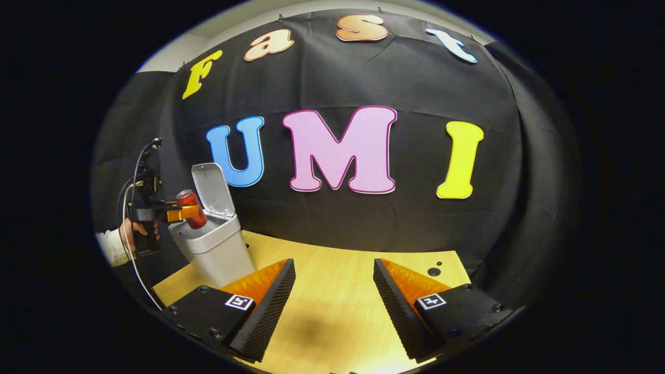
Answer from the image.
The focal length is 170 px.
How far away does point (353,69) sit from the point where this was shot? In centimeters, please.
The depth is 37.5 centimetres.
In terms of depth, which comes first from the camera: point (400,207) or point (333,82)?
I'd say point (333,82).
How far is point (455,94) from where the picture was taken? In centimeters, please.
It's about 32.5 centimetres away.
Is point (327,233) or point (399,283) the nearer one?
Point (399,283) is in front.
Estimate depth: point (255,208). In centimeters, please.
Roughly 68.4 centimetres.
